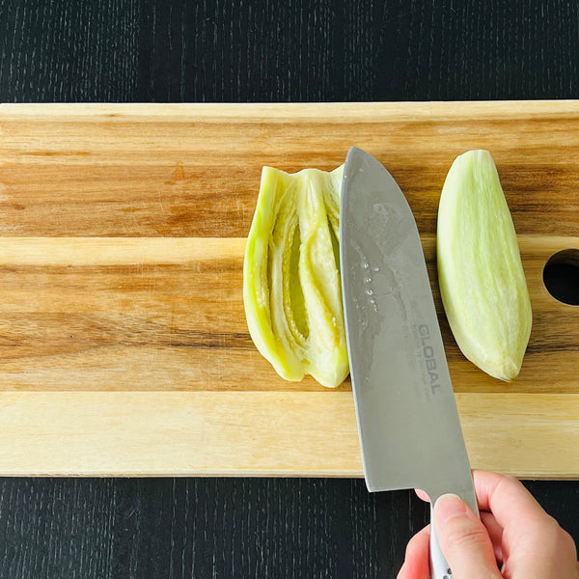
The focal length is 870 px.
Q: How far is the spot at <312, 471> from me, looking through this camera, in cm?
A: Roughly 44.8 centimeters.
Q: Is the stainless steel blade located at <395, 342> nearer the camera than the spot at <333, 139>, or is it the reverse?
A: the stainless steel blade located at <395, 342>
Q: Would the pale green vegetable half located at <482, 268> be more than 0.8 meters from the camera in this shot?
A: no
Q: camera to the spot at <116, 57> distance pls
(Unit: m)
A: Approximately 0.581 meters.
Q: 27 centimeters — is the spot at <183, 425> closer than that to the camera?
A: no
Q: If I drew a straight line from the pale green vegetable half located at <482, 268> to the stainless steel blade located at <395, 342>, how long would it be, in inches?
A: Roughly 2.5 inches.
